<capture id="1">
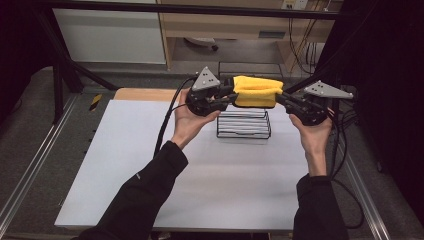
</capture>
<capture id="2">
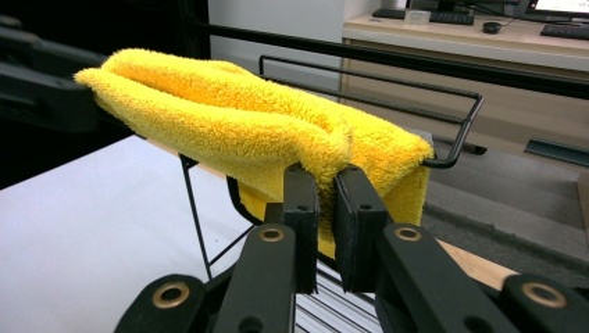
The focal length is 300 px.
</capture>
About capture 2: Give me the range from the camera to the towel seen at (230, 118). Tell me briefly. The towel seen at (230, 118) sits about 113 millimetres away.
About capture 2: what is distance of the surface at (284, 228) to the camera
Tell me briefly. Depth: 71 millimetres.
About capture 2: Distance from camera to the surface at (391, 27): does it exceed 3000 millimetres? No
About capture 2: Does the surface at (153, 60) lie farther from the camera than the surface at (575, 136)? No
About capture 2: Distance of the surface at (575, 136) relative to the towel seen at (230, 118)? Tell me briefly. Straight line: 1392 millimetres.
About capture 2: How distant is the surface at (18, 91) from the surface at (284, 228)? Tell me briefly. I'd say 136 millimetres.
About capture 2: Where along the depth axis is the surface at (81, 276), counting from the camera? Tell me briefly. It's roughly 384 millimetres from the lens.
